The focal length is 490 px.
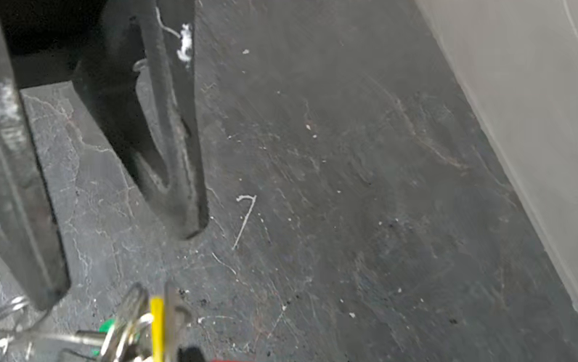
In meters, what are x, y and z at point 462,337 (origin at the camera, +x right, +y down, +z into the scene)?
(0.180, 0.155, 0.641)

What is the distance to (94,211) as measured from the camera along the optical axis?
0.51 m

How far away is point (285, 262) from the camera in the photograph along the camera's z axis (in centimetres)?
58.5

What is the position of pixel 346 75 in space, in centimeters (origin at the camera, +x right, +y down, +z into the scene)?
(7.7, -14.3, 73.2)

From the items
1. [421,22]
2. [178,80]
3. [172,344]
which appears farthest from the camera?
[421,22]

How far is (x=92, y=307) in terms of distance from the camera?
48.1cm

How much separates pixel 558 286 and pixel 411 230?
191 millimetres

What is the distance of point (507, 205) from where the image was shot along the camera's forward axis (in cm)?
74.8

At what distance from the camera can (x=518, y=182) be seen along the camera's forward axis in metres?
0.78

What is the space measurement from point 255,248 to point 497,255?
315 mm

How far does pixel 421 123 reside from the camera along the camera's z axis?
2.455 feet

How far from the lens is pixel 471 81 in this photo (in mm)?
820

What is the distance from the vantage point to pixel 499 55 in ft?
2.54

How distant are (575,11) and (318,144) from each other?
348mm

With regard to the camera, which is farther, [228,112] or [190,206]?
[228,112]

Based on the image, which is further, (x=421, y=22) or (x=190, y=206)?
(x=421, y=22)

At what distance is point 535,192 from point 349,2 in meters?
0.35

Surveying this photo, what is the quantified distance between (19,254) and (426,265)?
59.3 cm

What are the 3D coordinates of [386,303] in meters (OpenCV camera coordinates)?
(0.099, 0.122, 0.617)

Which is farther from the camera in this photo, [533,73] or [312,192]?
[533,73]

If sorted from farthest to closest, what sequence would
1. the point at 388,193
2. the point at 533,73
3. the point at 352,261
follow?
the point at 533,73 → the point at 388,193 → the point at 352,261

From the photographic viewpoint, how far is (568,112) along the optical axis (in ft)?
2.33

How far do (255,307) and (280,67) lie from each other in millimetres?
307
